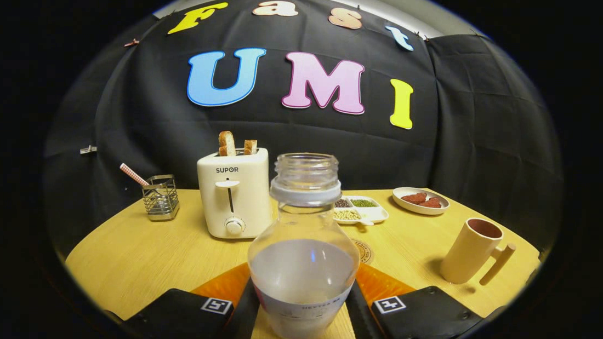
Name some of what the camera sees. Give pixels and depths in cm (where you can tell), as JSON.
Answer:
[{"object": "clear glass bottle", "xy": [303, 255]}, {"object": "beige cup", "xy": [471, 251]}, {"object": "wooden table", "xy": [131, 255]}, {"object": "cream toaster", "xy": [234, 195], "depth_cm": 25.4}, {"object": "wire holder", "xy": [161, 196]}, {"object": "round coaster", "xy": [363, 251]}]

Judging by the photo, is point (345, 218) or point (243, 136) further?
point (243, 136)

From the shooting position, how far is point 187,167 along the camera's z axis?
56.2 centimetres

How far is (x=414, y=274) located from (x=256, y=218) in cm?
28.0

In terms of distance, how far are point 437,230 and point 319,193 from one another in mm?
418

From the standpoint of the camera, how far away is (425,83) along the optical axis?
2.609 ft

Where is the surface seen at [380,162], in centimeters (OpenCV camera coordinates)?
(35.9, -4.4, 76.9)

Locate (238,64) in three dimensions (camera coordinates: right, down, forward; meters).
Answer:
(-0.239, -0.466, 0.539)

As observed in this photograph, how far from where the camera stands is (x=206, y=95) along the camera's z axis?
0.53m

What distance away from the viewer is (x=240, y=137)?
0.60 metres

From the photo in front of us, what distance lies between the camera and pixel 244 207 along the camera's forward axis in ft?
0.86

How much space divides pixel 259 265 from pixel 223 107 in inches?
24.84

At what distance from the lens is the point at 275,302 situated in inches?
2.80

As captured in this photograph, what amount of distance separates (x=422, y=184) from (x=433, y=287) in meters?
1.08

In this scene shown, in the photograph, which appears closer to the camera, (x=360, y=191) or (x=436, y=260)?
(x=436, y=260)

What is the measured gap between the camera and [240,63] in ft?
1.77

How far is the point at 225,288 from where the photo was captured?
79 mm

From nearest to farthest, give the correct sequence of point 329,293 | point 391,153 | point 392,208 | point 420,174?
point 329,293 → point 392,208 → point 391,153 → point 420,174
